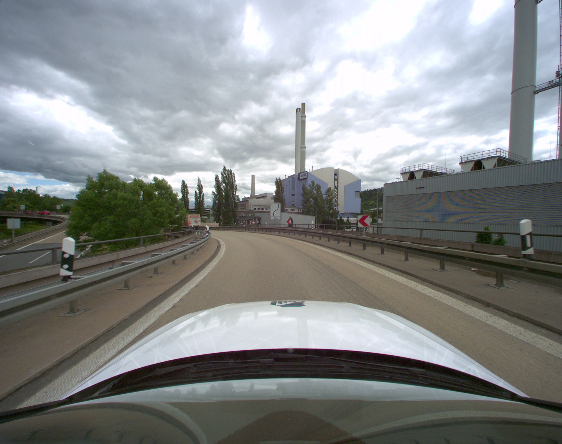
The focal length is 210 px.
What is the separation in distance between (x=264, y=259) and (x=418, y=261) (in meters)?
5.41

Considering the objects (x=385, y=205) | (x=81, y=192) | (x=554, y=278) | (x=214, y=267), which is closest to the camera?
(x=554, y=278)

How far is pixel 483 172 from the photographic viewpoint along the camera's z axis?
3026 cm

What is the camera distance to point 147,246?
745cm

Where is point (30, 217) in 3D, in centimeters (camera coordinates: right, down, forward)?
(-9044, -126, 7481)

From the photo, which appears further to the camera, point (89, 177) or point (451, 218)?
point (451, 218)

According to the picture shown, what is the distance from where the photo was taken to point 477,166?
32.9 meters

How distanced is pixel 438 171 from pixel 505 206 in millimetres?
14521

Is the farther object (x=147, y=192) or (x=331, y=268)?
(x=147, y=192)

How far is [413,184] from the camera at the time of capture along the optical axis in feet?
129

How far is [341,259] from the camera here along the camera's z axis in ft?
26.0

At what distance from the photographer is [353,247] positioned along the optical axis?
34.5ft

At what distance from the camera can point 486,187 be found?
2993 centimetres

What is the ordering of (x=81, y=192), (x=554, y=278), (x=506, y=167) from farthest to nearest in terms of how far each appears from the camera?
1. (x=506, y=167)
2. (x=81, y=192)
3. (x=554, y=278)

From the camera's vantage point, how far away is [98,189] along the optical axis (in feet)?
50.5

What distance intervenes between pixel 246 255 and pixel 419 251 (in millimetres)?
6910

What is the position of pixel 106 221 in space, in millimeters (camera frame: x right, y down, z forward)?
(-13813, 32, 16251)

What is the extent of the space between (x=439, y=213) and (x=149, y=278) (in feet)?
138

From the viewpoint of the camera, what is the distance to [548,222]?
2495cm

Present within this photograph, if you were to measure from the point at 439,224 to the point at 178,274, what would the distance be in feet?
135

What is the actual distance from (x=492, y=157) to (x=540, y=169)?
224 inches

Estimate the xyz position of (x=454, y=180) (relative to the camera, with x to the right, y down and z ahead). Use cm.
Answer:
(2695, -627, 3333)

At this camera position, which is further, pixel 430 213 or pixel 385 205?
pixel 385 205
